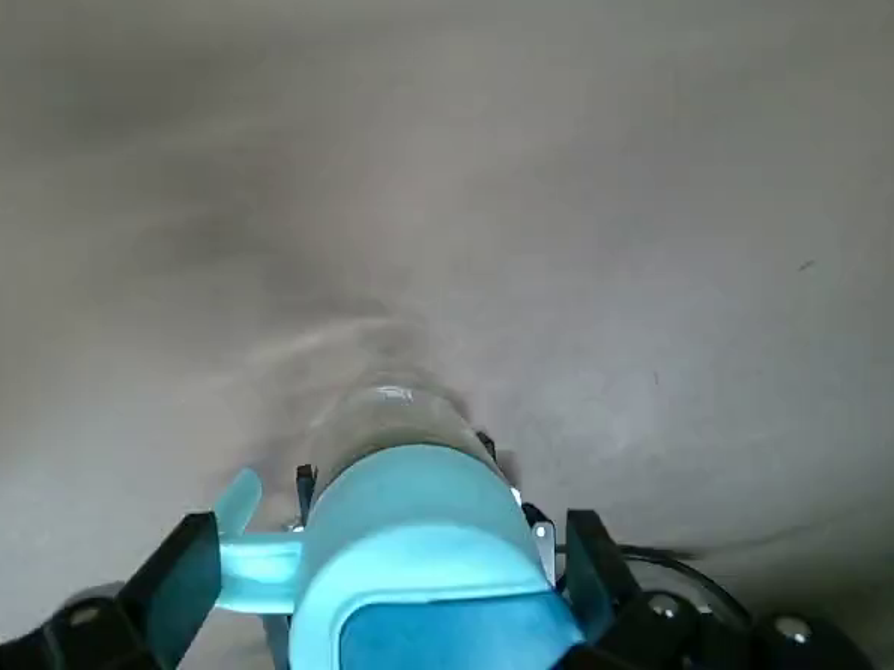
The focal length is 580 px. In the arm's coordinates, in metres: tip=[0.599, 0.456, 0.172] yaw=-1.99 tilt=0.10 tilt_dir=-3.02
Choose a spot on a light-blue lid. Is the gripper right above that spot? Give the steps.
Light-blue lid: at (427, 549)
Where the gripper would land: (395, 515)
Gap right in the image ≈ 0.008 m
Gap up in the image ≈ 0.008 m, after correcting for the viewing angle (in raw pixels, the point is below the landing spot)
Image right, in the arm's axes = (cos(yaw), sin(yaw)) = (cos(-1.99), sin(-1.99)) = (-0.407, -0.913)
Image up, in the arm's axes = (-sin(yaw), cos(yaw)) = (0.913, -0.407)
Move = gap right × image right + gap up × image up = 0.008 × (-0.407, -0.913) + 0.008 × (0.913, -0.407) = (0.004, -0.011) m
Target = tip + move = (0.599, 0.456) + (0.004, -0.011) = (0.603, 0.445) m
Length of the move = √(0.004² + (-0.011)²) = 0.012 m
Lined up (within 0.02 m)? 0.012 < 0.02, so yes
